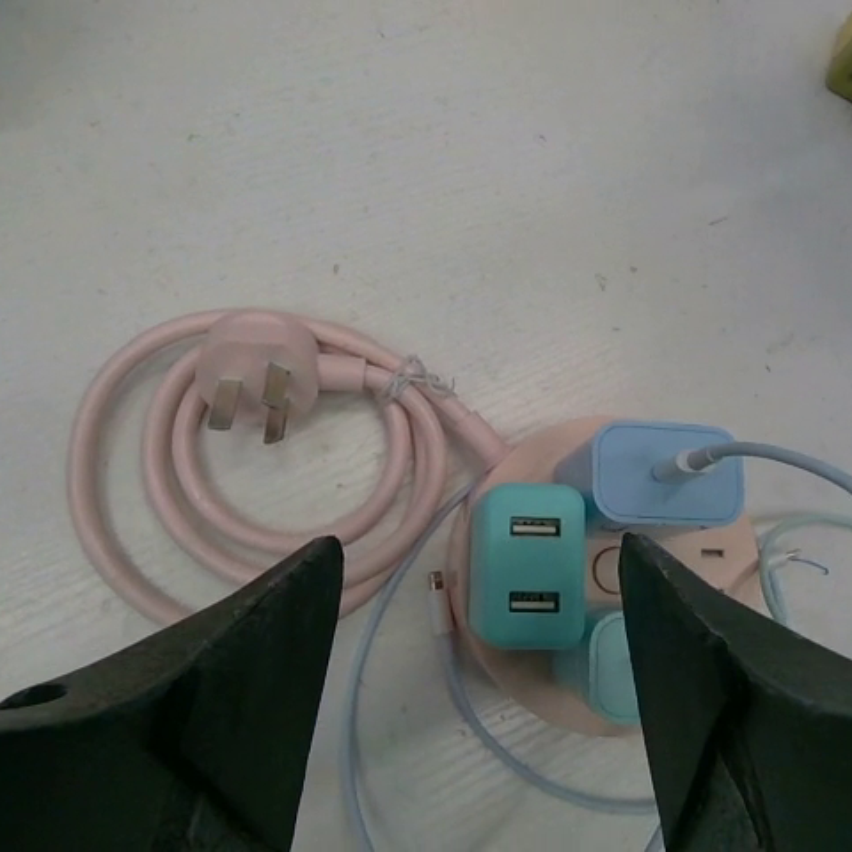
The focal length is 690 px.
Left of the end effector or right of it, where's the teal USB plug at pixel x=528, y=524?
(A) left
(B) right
(B)
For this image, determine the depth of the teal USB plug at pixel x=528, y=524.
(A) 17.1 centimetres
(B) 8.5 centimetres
(A)
